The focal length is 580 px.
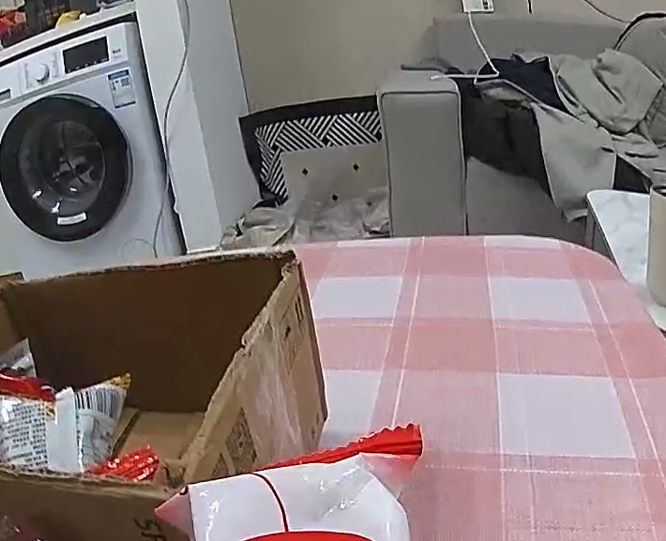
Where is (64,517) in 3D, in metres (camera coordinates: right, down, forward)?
(-0.089, 0.076, 0.161)

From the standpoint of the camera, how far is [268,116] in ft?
7.279

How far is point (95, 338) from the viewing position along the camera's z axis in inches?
13.08

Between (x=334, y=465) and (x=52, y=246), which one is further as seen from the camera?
(x=52, y=246)

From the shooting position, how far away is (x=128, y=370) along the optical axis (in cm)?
33.9

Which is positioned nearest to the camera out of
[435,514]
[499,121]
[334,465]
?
[334,465]

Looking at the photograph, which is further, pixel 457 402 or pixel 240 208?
pixel 240 208

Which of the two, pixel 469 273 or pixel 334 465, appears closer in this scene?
pixel 334 465

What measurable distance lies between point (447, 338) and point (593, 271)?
19.2cm

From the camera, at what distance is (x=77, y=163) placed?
1854 mm

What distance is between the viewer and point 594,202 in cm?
101.6

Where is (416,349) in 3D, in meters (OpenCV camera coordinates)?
(0.059, 0.055, 0.407)

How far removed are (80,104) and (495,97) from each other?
1.206 metres

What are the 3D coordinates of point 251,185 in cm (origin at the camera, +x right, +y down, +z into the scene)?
(-30.5, -33.7, 220.5)

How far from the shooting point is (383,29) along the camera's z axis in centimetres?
207.3

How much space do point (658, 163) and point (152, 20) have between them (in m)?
1.461

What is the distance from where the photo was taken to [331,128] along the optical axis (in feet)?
7.317

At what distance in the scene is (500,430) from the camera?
31.3 cm

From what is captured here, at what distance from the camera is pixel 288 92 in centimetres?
222.4

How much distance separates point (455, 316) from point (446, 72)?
1576mm

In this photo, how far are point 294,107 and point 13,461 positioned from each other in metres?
2.110

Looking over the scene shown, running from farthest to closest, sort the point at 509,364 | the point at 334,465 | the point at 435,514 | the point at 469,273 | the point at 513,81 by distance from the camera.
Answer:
the point at 513,81
the point at 469,273
the point at 509,364
the point at 435,514
the point at 334,465

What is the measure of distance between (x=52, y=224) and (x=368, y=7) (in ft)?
4.487
